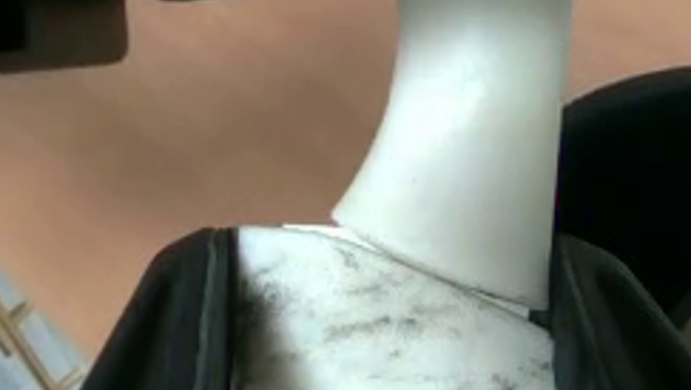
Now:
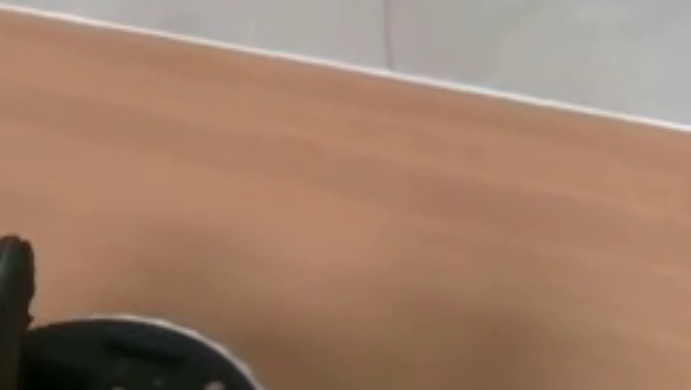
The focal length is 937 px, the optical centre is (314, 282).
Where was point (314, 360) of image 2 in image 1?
out of view
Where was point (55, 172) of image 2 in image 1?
out of view
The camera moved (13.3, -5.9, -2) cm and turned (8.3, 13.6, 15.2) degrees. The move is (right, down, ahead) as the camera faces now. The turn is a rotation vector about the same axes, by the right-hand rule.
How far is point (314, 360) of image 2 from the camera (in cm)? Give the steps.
In image 1: out of view, so can't triangulate
Depth ≈ 56.9 cm
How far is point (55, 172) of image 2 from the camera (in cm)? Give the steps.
In image 1: out of view, so can't triangulate
Depth ≈ 72.7 cm
